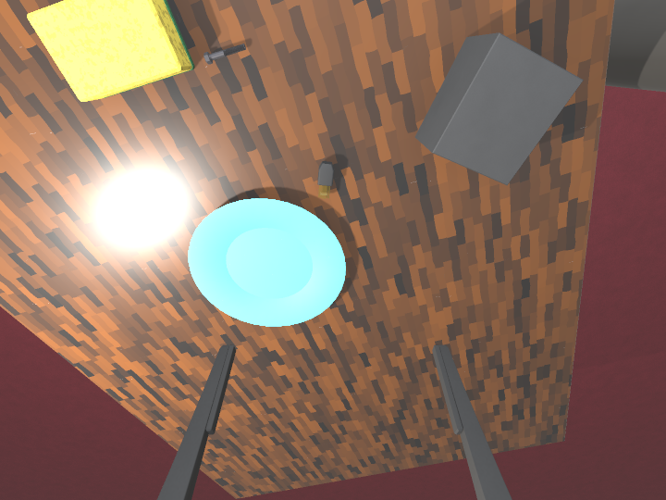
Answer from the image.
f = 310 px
So is the sponge at (112, 43) left of the fingers, or right of them?
=> My answer: left.
Please estimate the fingertips' distance from the plug. Use centimetres.
=> 21.8 cm, roughly.
Is my hand nearer to the bolt or to the box at (495, 106)?
=> It's the box.
